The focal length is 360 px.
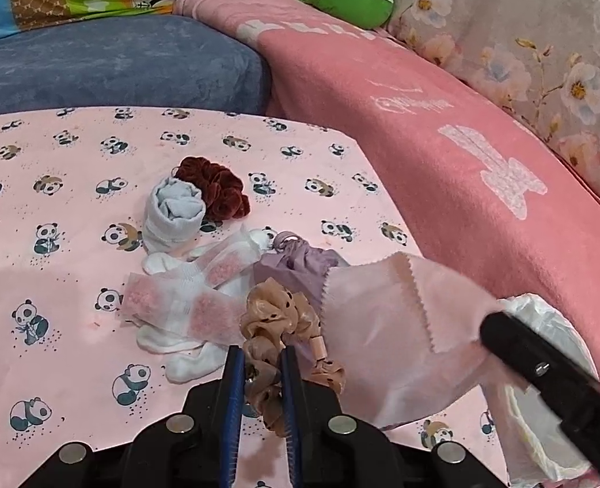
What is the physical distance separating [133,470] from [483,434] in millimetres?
315

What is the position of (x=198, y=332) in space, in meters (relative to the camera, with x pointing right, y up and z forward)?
(-0.069, -0.061, 0.232)

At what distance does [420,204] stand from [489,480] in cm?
52.1

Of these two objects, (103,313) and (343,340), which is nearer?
(343,340)

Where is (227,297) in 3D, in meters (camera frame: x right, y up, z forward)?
(-0.051, -0.037, 0.243)

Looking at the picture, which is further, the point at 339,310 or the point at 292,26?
the point at 292,26

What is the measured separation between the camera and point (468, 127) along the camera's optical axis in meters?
0.650

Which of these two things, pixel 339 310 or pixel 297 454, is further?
pixel 339 310

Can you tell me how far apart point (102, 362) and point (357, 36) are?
1.004 metres

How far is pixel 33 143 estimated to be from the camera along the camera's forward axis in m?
0.318

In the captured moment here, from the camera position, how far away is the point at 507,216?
457mm

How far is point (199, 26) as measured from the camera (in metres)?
0.745

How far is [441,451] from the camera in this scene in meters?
0.064

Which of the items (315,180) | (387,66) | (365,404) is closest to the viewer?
(365,404)

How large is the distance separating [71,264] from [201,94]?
1.687 feet

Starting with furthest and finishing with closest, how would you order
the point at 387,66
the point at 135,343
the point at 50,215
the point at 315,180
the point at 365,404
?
the point at 387,66 > the point at 315,180 > the point at 50,215 > the point at 135,343 > the point at 365,404

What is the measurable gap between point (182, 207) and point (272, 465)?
196mm

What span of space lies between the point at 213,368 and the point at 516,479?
32.9 cm

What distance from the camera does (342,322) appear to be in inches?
6.18

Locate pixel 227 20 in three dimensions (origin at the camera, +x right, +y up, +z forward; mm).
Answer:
(-163, 553, 734)

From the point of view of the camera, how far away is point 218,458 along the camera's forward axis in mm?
66

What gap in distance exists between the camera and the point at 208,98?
0.663 m

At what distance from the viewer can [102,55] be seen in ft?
1.741
